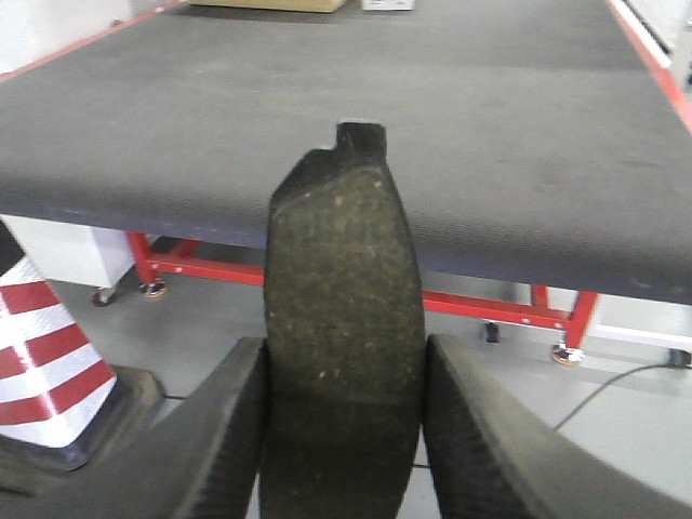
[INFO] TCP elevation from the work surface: 0.244 metres.
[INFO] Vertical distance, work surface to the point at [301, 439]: 0.232 metres.
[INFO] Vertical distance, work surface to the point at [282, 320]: 0.259 metres.
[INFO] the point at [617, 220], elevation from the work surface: 0.000 metres.
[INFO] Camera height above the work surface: 0.339 metres.
